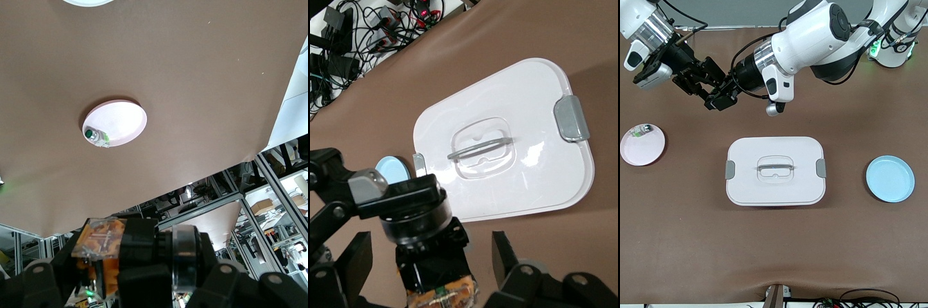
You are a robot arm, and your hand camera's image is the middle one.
Right now, the switch located at (x=440, y=296) is 4 cm from the gripper tips.
